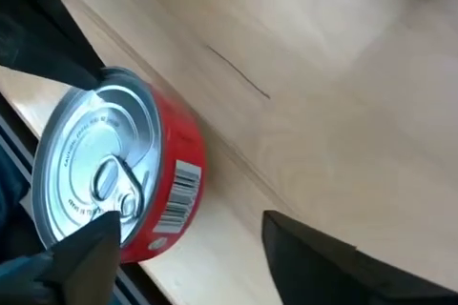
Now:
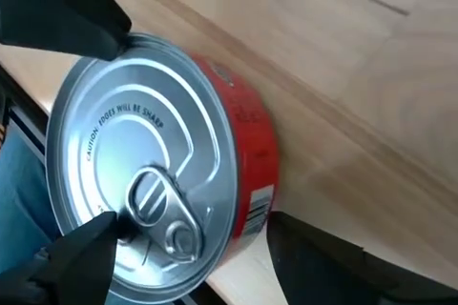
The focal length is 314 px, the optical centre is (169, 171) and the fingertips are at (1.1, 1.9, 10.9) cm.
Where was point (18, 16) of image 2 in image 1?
[29, 54]
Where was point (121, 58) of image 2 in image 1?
[98, 87]
